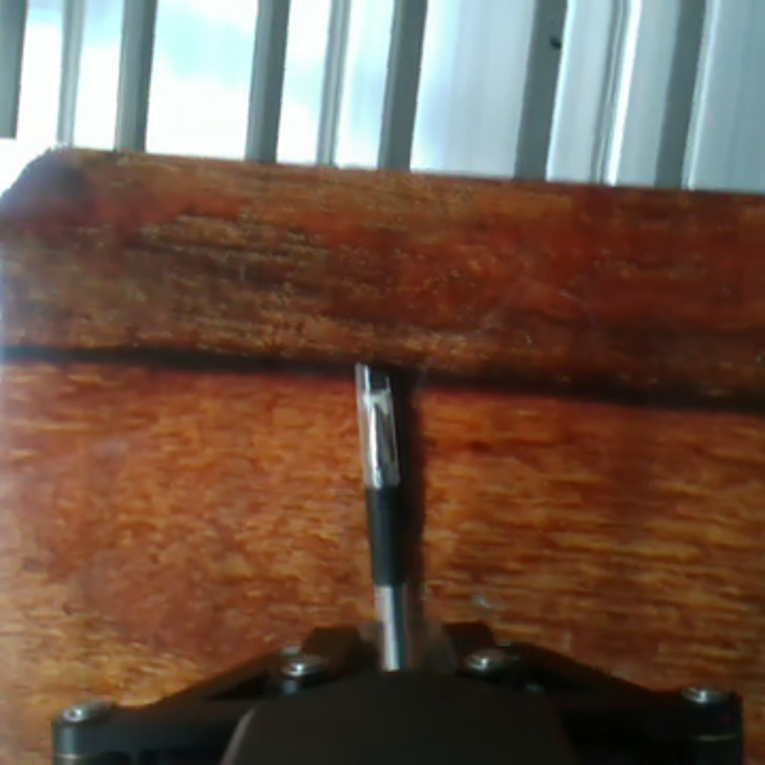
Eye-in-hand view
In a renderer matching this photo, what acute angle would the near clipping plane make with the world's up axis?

roughly 81 deg

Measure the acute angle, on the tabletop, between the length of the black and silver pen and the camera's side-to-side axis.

roughly 86 deg

